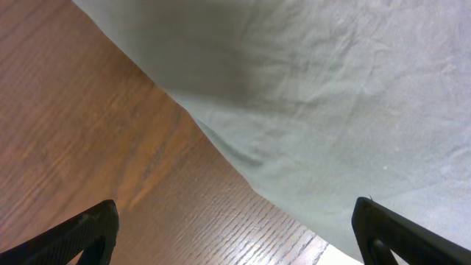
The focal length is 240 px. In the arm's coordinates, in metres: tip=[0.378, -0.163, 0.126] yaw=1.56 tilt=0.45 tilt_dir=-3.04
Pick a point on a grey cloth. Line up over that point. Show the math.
Grey cloth: at (319, 85)
Where the gripper would land: (240, 175)
Offset right in the picture ≈ 0.061 m
Offset up in the picture ≈ 0.074 m
Picture right, in the arm's axes = (cos(yaw), sin(yaw)) = (cos(1.56), sin(1.56)) = (0.011, 1.000)
Picture up, in the arm's axes = (-sin(yaw), cos(yaw)) = (-1.000, 0.011)
Move = offset right × picture right + offset up × picture up = 0.061 × (0.011, 1.000) + 0.074 × (-1.000, 0.011) = (-0.073, 0.062) m
Target = tip + move = (0.378, -0.163) + (-0.073, 0.062) = (0.305, -0.101) m
Length of the move = √((-0.073)² + 0.062²) = 0.096 m
Lined up already (within 0.02 m)? 0.096 ≥ 0.02, so no
